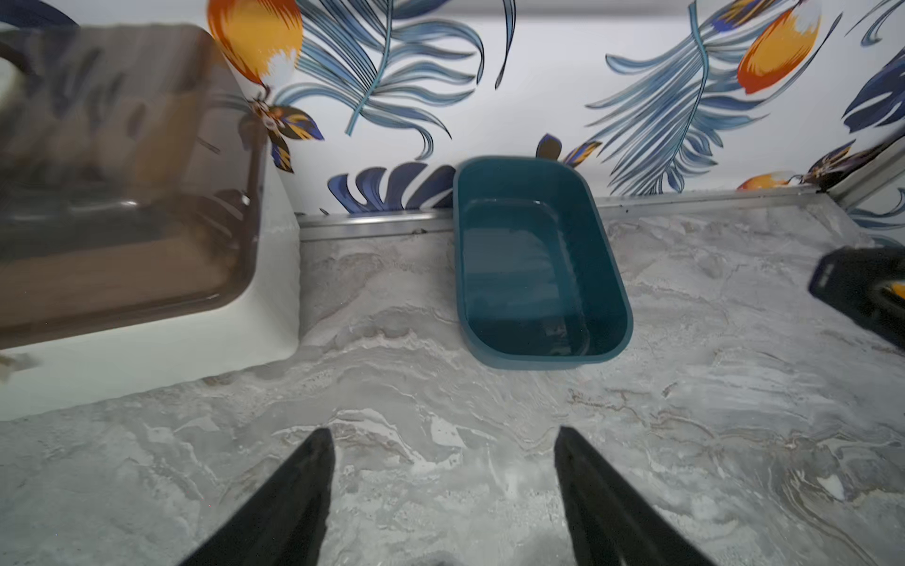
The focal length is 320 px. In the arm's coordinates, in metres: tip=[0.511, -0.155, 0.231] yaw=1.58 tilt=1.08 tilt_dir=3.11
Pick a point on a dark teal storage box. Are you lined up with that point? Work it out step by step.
Dark teal storage box: at (545, 311)
Spot straight below the gripper: (427, 485)
Error right in the image ~ 0.128 m
Error up in the image ~ 0.158 m
Image right, in the arm's axes = (cos(yaw), sin(yaw)) = (cos(1.58), sin(1.58)) = (-0.009, 1.000)
Image up, in the arm's axes = (-sin(yaw), cos(yaw)) = (-1.000, -0.009)
Move = error right * image right + error up * image up = 0.128 * (-0.009, 1.000) + 0.158 * (-1.000, -0.009) = (-0.159, 0.127) m
Goal = tip + move = (0.511, -0.155) + (-0.159, 0.127) = (0.352, -0.028) m
Distance to move = sqrt((-0.159)**2 + 0.127**2) = 0.203 m
Lined up (within 0.02 m)? 0.203 >= 0.02, so no
